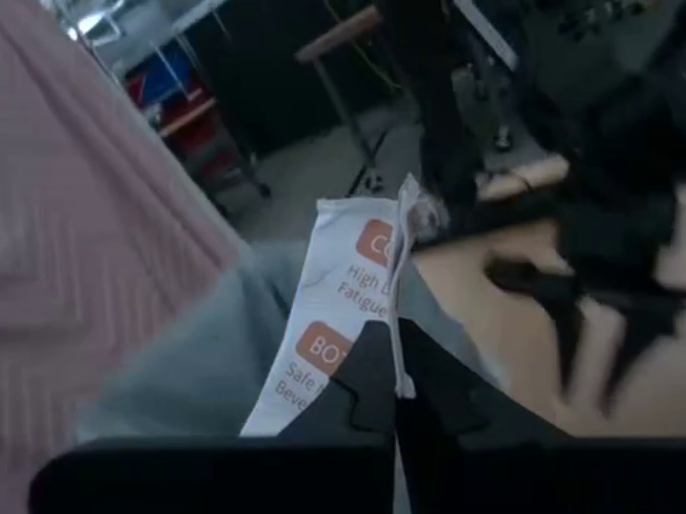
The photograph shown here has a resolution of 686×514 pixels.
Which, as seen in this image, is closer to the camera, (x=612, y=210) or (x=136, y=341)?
(x=612, y=210)

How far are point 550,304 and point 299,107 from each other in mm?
5020

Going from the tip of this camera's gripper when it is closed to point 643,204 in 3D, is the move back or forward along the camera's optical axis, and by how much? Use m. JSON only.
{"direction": "forward", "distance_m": 0.201}

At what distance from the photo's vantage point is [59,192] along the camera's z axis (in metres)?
1.204

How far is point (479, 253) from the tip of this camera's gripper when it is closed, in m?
0.607

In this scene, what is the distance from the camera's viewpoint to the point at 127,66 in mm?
4980

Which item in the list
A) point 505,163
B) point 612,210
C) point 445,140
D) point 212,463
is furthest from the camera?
point 505,163

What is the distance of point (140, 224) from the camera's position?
139.6 centimetres

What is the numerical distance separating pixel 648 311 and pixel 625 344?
0.090 feet

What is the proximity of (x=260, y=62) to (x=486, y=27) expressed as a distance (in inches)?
195.40

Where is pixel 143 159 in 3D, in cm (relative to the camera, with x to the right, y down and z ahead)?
(-61.5, -30.2, 144.1)

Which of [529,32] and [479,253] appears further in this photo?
[479,253]

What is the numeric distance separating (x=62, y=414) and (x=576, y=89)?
48.15 inches

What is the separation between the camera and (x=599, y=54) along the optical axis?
1.217ft

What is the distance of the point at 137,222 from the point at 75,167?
220 mm

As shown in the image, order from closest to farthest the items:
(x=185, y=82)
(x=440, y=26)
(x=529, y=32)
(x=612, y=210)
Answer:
(x=612, y=210) → (x=529, y=32) → (x=440, y=26) → (x=185, y=82)

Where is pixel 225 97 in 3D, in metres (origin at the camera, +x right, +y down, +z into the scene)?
(-1.313, -1.776, 5.196)

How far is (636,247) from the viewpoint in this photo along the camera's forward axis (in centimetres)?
30.0

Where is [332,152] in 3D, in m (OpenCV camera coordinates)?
(-0.102, -1.020, 4.523)

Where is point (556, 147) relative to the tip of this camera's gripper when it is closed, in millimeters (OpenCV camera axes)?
(160, -108, 260)

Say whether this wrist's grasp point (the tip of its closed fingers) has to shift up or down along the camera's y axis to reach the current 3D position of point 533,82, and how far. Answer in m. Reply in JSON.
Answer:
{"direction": "up", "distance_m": 0.161}

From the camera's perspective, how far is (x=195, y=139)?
438.2 centimetres

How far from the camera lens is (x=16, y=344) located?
1049mm

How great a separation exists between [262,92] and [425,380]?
5374 mm

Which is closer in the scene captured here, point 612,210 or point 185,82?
point 612,210

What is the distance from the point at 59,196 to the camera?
120.1 centimetres

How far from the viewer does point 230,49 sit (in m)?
4.911
